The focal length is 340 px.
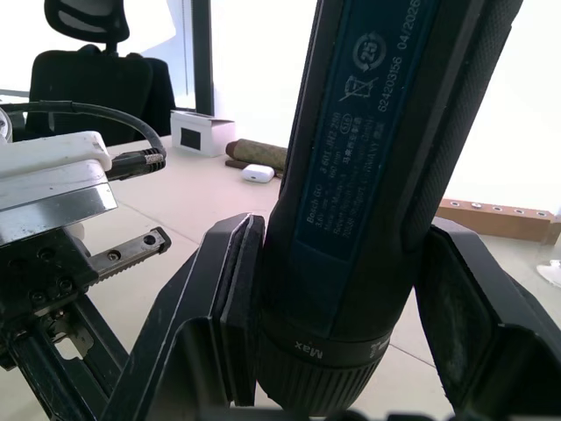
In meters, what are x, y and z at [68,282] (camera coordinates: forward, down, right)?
(0.134, 0.030, -0.083)

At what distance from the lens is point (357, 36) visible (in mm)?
60

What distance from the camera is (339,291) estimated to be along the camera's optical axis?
0.074 metres

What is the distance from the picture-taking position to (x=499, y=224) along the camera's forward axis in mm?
466

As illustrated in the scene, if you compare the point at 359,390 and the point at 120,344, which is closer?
the point at 359,390

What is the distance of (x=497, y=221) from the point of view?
46.6 centimetres

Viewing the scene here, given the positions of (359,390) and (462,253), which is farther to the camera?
(359,390)

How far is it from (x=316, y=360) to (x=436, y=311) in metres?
0.031

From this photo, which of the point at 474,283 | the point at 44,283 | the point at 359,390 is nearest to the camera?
the point at 474,283

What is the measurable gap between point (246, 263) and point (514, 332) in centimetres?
4.8

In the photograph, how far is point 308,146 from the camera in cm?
6.7

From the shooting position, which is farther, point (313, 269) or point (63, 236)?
point (63, 236)

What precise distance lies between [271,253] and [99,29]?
115.9 centimetres

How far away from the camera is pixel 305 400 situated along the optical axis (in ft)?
0.300

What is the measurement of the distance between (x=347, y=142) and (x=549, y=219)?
52.2cm

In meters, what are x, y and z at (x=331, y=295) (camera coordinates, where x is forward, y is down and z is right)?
(0.075, 0.019, 0.011)

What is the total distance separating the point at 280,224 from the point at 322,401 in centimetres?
5.1

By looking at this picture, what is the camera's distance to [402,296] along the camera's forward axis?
7.9 centimetres

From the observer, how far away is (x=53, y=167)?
10.3cm

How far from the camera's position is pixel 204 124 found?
26.97 inches

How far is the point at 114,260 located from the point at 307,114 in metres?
0.123

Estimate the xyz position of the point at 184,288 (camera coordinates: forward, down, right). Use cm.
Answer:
(6.3, 1.5, -1.8)

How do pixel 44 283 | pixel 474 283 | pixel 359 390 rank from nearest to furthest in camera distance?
pixel 474 283, pixel 359 390, pixel 44 283
